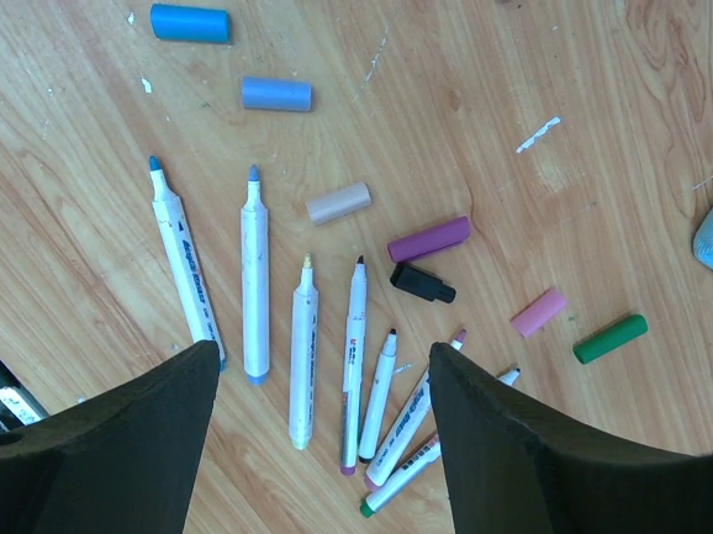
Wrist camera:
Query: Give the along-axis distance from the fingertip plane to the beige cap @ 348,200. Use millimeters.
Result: 100 millimeters
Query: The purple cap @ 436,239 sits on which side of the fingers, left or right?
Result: right
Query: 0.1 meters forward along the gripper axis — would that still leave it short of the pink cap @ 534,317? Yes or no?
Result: no
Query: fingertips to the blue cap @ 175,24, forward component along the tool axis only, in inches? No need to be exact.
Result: 5 inches
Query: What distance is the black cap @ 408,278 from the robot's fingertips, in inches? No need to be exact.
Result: 4 inches
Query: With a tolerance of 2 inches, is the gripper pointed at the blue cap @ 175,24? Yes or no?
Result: no
